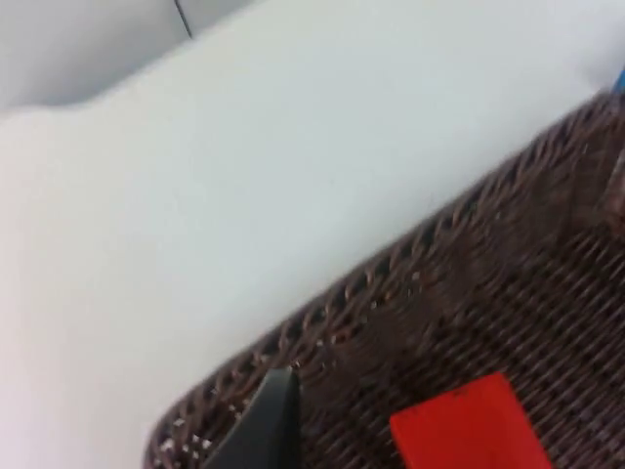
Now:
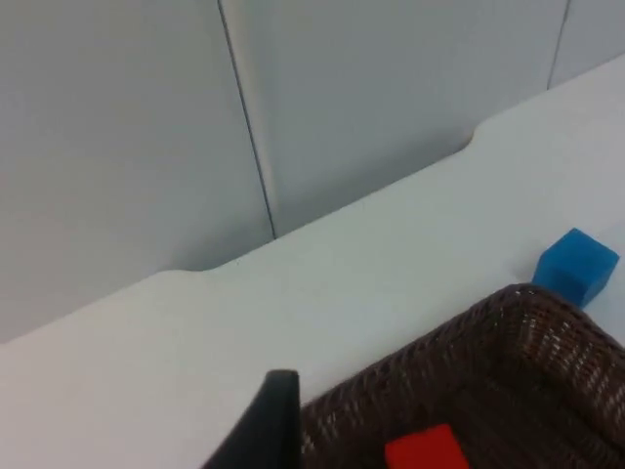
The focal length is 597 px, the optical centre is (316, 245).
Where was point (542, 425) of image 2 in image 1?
out of view
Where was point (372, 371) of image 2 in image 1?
[361, 277]
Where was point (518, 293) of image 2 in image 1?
[615, 107]
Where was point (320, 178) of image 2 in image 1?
out of view
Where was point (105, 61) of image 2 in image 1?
out of view
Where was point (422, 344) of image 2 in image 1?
[447, 218]
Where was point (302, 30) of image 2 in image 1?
out of view
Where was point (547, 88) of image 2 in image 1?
out of view
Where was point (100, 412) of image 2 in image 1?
out of view
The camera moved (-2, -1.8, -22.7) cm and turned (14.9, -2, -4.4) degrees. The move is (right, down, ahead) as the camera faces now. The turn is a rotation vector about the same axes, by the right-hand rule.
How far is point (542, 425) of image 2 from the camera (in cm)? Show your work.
Same point in image 1: out of view, so can't triangulate
Depth ≈ 48.3 cm
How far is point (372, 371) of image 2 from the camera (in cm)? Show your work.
Same point in image 1: (361, 277)
Lens distortion: small
With the camera's turn undone = (361, 277) rotated by (-14.9, 2, 4.4) degrees = (376, 443)
Shift in y = 443 - 371 = 72 px
Pixels from centre = 443 - 245 = 198 px
Depth = (focal length × move down - pixels from centre × move ahead) / shift = (597 × (-1.8) - 198 × (-22.7)) / 72 = (-1074.6 - (-4494.6)) / 72 = 3420 / 72 = 47.5 cm
